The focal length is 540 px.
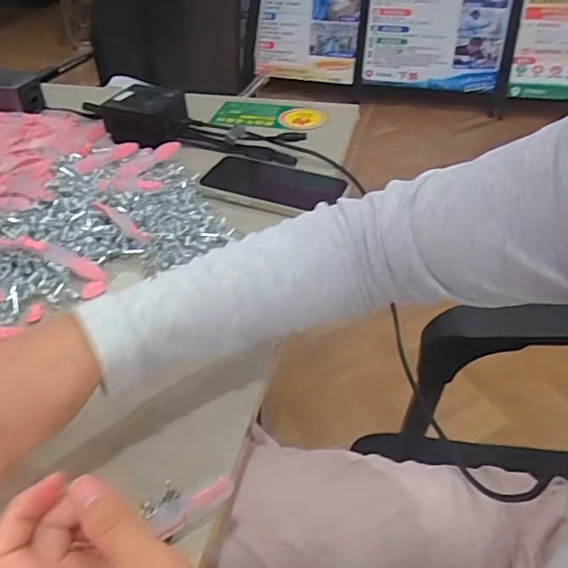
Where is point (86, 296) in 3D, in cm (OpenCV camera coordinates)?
(-15.9, 1.0, 43.2)

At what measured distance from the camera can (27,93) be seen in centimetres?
67.2

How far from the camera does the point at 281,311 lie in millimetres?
320

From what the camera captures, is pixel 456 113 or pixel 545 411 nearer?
pixel 545 411

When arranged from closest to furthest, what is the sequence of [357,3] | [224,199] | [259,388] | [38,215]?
[259,388], [38,215], [224,199], [357,3]

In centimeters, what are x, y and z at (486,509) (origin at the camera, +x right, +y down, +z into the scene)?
(15.1, 16.8, 42.3)

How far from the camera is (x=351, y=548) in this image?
36.8cm

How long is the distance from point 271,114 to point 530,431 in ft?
2.876

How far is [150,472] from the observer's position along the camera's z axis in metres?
0.320

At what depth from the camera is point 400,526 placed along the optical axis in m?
0.386

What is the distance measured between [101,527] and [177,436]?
0.366ft

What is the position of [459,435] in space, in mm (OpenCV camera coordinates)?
(371, 318, 1183)

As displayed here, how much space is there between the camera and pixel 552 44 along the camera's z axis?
6.753 ft

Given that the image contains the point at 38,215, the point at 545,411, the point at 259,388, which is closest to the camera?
the point at 259,388

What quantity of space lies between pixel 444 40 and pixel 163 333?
221.8 cm

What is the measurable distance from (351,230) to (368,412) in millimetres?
969

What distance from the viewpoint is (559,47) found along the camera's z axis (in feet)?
6.768

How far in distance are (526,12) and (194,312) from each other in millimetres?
2288

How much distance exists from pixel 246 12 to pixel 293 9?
279 millimetres

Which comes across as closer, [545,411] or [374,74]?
[545,411]

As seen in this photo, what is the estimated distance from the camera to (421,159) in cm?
220.4

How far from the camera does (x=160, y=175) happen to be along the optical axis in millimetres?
560

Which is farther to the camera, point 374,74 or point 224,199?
point 374,74
